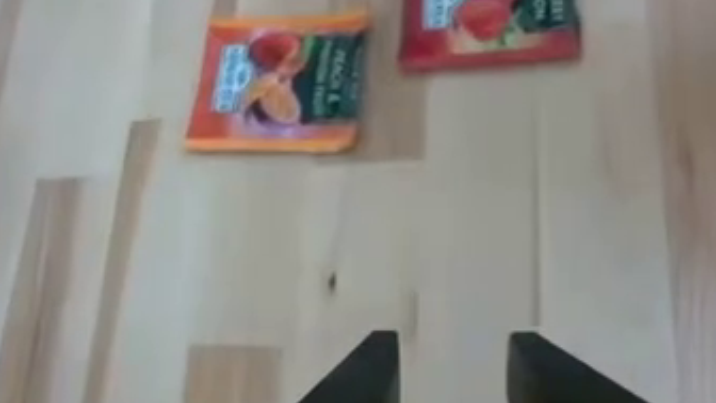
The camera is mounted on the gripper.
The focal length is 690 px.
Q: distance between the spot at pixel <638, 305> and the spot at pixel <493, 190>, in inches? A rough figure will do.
3
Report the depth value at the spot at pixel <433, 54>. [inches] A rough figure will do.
11
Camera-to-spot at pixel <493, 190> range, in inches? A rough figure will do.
10
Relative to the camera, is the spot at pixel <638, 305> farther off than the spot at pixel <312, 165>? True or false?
False.
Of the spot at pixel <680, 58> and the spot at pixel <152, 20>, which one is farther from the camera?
spot at pixel <152, 20>
